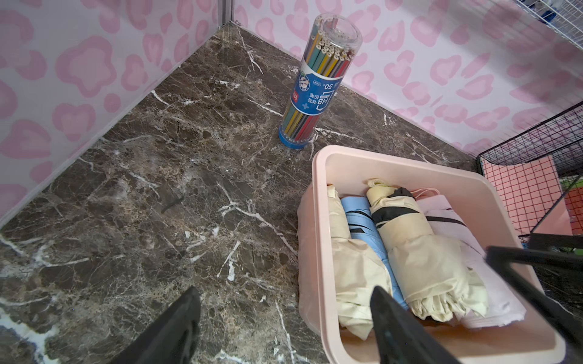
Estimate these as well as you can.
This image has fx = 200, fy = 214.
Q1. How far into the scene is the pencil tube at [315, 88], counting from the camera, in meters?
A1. 0.295 meters

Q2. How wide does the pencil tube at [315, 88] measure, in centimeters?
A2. 6.3 centimeters

